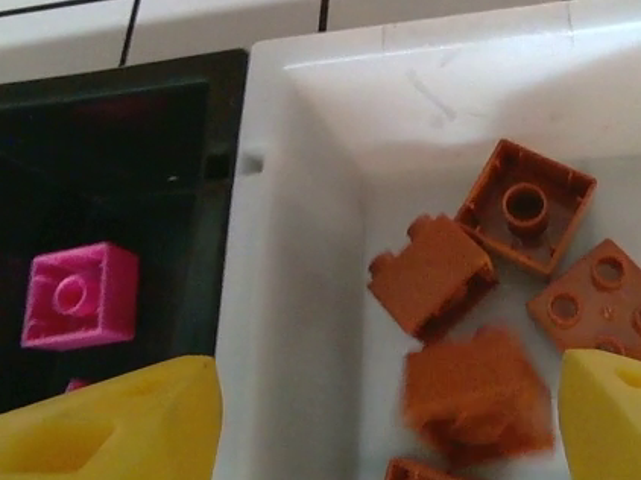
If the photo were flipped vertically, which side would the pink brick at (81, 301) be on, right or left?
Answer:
left
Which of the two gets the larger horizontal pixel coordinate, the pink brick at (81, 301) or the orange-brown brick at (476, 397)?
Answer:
the orange-brown brick
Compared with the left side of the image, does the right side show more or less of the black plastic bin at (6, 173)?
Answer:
less
